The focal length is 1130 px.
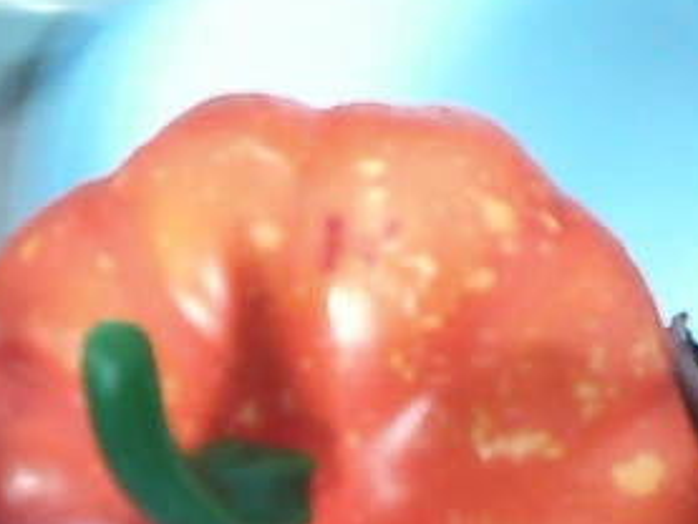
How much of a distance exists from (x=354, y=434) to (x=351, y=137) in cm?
2.9

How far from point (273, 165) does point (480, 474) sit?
0.112 ft

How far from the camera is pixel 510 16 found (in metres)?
0.287

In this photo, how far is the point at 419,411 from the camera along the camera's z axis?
0.103 metres

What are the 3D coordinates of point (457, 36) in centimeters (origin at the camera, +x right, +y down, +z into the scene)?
(2.8, -5.8, 28.8)

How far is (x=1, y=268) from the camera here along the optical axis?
4.34 inches

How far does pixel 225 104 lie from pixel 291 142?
0.034 feet

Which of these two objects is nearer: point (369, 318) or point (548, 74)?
point (369, 318)

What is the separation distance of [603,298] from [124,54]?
190 millimetres

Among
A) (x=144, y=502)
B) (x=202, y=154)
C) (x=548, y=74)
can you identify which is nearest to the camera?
(x=144, y=502)

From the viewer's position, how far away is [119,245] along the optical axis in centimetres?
10.6

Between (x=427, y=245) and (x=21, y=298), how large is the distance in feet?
0.125

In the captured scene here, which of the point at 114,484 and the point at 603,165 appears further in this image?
the point at 603,165

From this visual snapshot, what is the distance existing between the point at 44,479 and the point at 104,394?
0.67 inches

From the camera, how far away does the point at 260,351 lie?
0.102 metres

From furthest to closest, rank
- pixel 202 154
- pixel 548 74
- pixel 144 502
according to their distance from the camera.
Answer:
1. pixel 548 74
2. pixel 202 154
3. pixel 144 502

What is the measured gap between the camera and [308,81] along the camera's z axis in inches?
11.37

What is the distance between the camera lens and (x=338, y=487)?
0.101m

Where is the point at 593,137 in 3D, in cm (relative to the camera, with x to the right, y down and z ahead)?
(6.3, -3.2, 29.1)

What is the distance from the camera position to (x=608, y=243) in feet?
0.380

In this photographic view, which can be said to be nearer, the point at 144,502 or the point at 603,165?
the point at 144,502

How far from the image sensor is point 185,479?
90 mm

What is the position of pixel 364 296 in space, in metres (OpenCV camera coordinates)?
(0.001, 0.003, 0.101)
